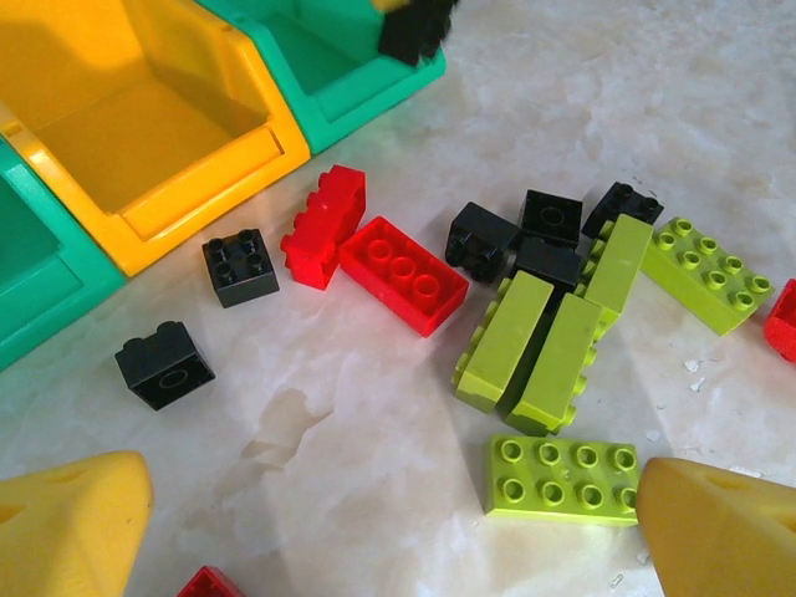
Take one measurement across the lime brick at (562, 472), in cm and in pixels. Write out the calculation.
Physical span ≈ 3.2 cm
Edges: (559, 519), (565, 439)
Span in pixels = sqrt((565 - 559)^2 + (519 - 439)^2) = 80 px
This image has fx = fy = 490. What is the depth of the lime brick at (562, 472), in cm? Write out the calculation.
Distance from the camera = focal length * physical span / span in pixels = 490 * 3.2 / 80 = 19.6 cm
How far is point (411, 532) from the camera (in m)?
0.210
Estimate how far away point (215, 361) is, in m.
0.247
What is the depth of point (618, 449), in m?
0.208
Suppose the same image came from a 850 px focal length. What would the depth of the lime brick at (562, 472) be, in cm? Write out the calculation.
Distance from the camera = focal length * physical span / span in pixels = 850 * 3.2 / 80 = 34.0 cm
